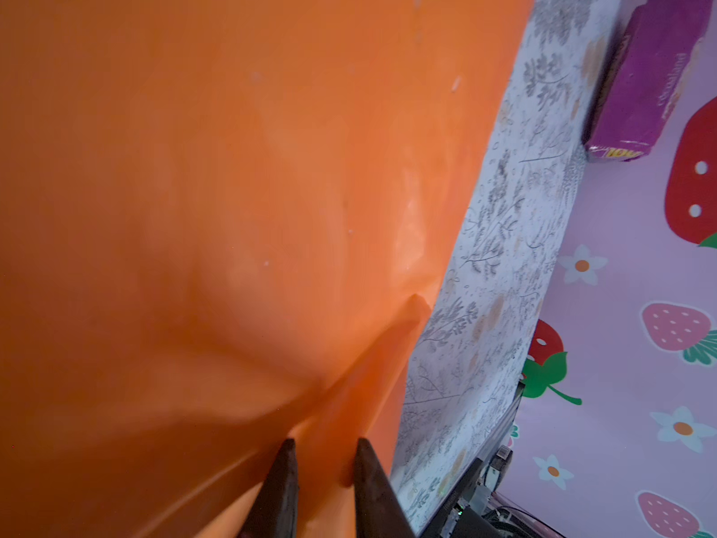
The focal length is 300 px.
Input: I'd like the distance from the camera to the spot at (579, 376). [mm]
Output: 553 millimeters
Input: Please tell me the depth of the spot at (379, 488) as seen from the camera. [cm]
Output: 7.0 centimeters
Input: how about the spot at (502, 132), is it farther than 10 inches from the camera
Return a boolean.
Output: False
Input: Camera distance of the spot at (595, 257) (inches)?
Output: 20.2 inches
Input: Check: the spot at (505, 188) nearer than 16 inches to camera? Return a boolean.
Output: True
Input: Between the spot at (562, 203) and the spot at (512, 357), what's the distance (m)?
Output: 0.208 meters
